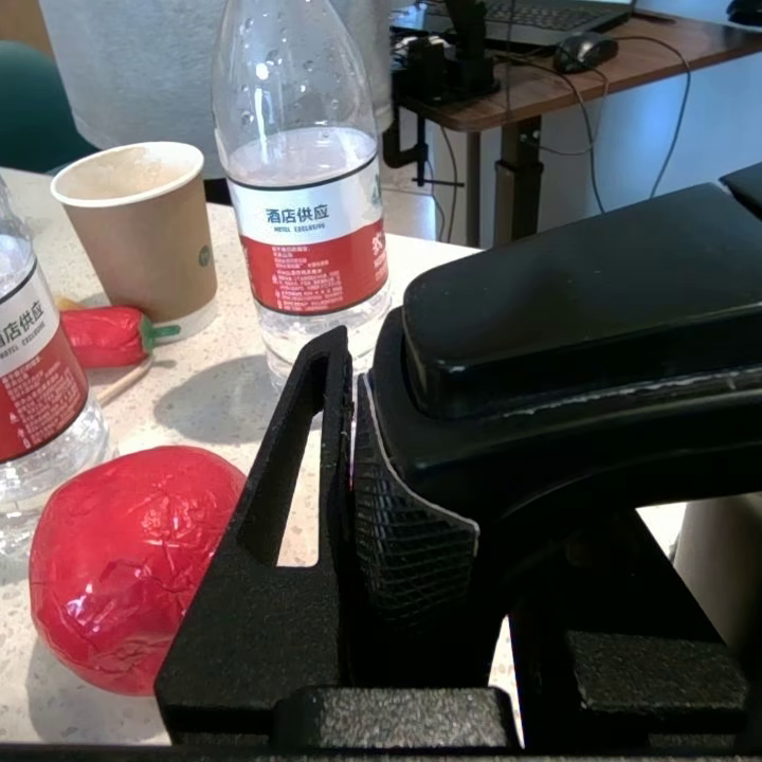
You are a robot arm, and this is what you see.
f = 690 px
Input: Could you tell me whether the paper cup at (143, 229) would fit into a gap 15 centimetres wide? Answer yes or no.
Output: Yes
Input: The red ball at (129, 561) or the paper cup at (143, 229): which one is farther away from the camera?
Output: When the red ball at (129, 561) and the paper cup at (143, 229) are compared by camera distance, the farther is the paper cup.
